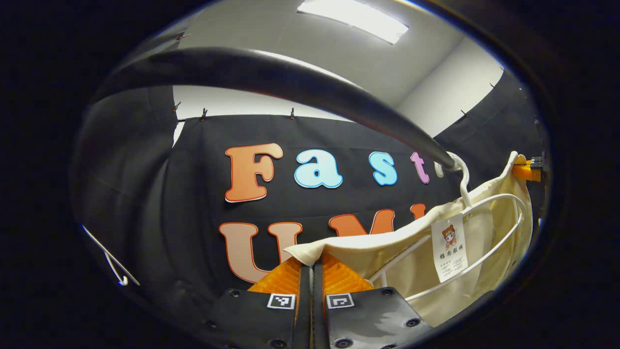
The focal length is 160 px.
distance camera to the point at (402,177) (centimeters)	83
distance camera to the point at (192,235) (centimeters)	50
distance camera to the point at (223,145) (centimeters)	70
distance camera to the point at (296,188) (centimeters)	67
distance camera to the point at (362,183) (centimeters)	75
